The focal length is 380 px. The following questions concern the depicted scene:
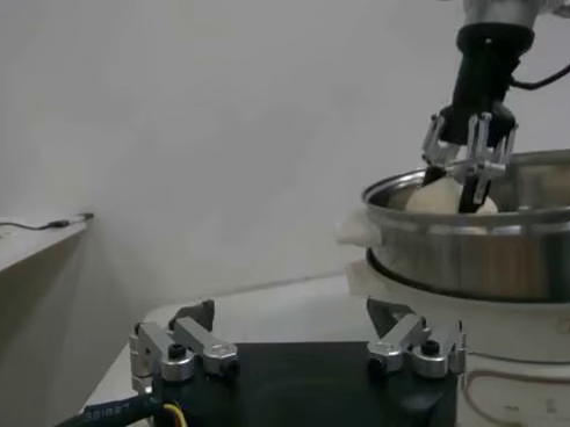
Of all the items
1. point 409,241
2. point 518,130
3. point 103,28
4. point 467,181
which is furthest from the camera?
point 518,130

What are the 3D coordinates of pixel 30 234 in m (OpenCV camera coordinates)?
(-0.452, 0.038, 0.656)

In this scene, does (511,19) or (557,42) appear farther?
(557,42)

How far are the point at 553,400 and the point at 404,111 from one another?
0.540 metres

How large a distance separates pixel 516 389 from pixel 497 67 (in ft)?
0.991

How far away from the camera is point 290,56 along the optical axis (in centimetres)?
69.6

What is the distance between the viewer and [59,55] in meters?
0.686

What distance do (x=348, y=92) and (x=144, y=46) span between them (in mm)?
384

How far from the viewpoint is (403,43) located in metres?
0.695

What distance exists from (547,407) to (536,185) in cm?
29.0

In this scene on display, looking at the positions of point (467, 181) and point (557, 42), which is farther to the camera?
point (557, 42)

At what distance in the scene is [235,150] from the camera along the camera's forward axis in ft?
2.409

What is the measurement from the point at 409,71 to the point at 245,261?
0.481m

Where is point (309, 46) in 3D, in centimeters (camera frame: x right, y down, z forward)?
(4.3, -30.1, 69.3)

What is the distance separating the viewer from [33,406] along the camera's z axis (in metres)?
0.862

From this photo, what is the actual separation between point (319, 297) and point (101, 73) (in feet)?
1.905

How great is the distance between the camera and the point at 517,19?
37.1 cm

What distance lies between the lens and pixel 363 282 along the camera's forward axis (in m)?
0.421

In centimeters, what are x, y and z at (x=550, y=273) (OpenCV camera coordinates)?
(19.2, 4.3, 28.0)

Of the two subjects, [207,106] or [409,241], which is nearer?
[409,241]

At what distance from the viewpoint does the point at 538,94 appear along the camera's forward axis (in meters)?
0.720

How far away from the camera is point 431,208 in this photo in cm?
40.6

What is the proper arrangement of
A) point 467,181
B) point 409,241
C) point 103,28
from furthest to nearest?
point 103,28
point 467,181
point 409,241
